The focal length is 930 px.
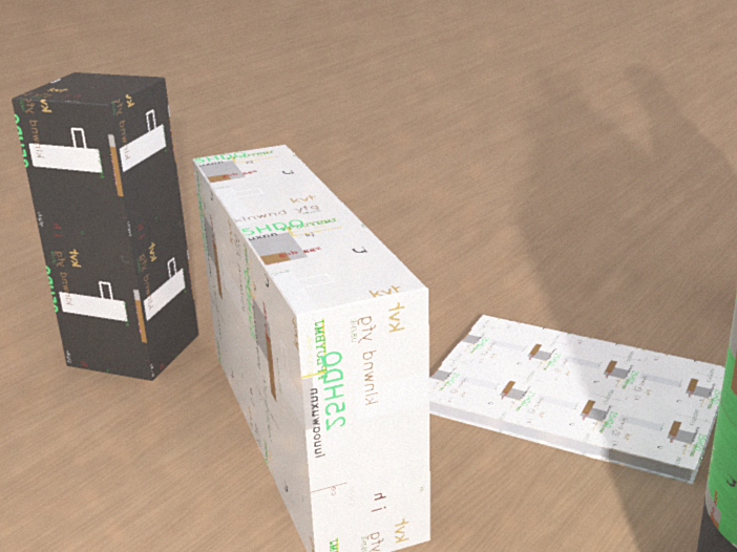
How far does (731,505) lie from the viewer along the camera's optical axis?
42.7 centimetres

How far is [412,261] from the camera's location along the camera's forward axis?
2.641 ft

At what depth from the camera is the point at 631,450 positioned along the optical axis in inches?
21.40

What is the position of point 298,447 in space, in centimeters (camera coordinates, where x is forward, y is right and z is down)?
(46.0, -3.4, 8.5)

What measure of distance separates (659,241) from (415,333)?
45.5 centimetres

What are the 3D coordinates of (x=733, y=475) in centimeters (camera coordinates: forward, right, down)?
(42.2, 16.4, 9.0)

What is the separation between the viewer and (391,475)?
0.468 metres

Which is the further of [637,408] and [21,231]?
[21,231]

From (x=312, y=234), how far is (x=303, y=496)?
13.4cm

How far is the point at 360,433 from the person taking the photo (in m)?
0.450

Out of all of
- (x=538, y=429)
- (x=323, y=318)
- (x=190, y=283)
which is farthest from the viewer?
(x=190, y=283)

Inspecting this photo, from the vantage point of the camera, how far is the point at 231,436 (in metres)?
0.587

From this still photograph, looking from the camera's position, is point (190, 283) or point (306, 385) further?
point (190, 283)

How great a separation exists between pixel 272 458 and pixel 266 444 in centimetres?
1.4

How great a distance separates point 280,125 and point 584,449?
724 millimetres

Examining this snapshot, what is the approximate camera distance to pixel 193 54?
5.102ft

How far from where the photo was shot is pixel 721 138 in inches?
42.09
